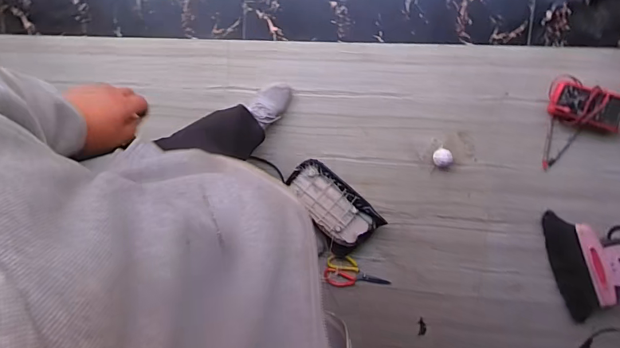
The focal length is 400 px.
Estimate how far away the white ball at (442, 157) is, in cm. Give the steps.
Edges: (432, 157), (453, 157)
Actual size parallel to the image plane ≈ 6.2 cm
Apparent size = 453 − 432 = 21 px
Distance = focal length × actual size / apparent size = 400 × 6.2 / 21 = 118.1 cm
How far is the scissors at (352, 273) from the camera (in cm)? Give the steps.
Edges: (324, 279), (391, 283)
Actual size parallel to the image plane ≈ 21.5 cm
Apparent size = √((391 − 324)² + (283 − 279)²) = 67 px
Distance = focal length × actual size / apparent size = 400 × 21.5 / 67 = 128.4 cm
